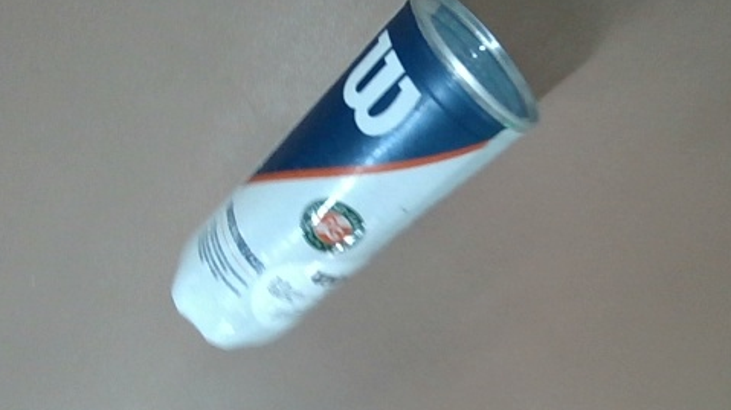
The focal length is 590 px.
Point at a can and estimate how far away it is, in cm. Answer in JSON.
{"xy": [351, 168], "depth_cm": 24.9}
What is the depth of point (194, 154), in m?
0.34
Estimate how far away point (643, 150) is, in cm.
30.0
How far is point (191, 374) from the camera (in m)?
0.45
